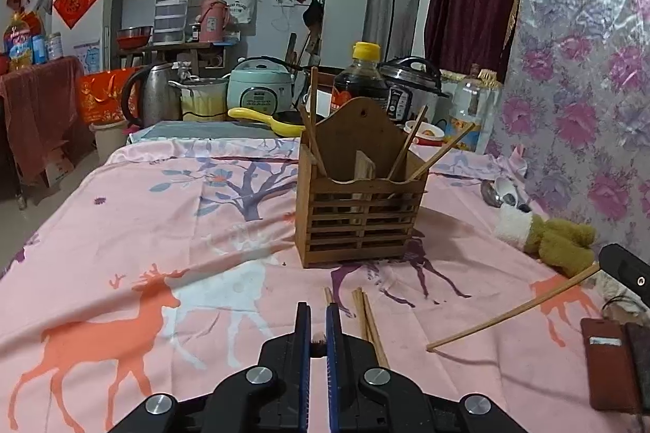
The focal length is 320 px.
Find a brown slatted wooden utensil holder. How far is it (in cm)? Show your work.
Location: (347, 218)
Edge pixels: (358, 259), (366, 98)
Size in the image = sqrt((366 - 358)^2 + (259 - 98)^2) = 161 px
Physical size ≈ 20.3 cm
Distance from the camera = focal length * physical size / size in the image = 320 * 20.3 / 161 = 40.3 cm
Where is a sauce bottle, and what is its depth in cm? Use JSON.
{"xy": [362, 79], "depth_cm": 37.3}
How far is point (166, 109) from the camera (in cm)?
93.3
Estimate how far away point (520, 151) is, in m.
0.75
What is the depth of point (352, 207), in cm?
37.5
